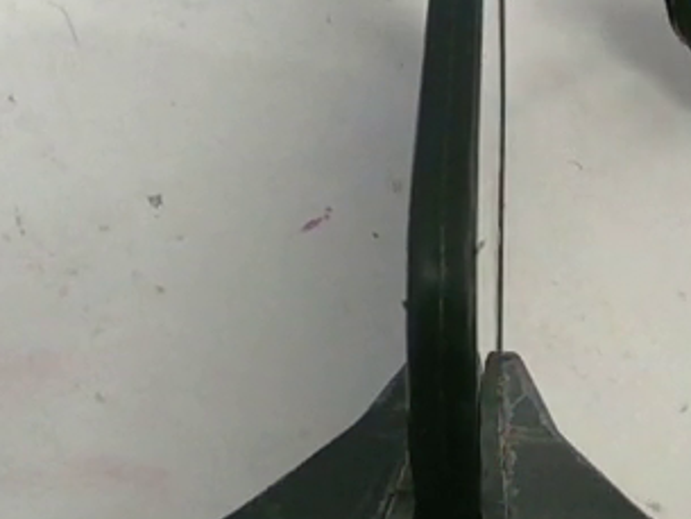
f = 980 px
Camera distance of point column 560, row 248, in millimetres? 402
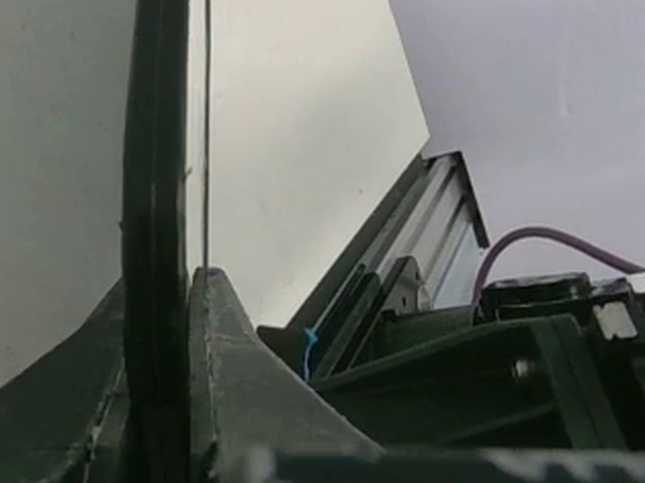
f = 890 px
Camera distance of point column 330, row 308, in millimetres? 498
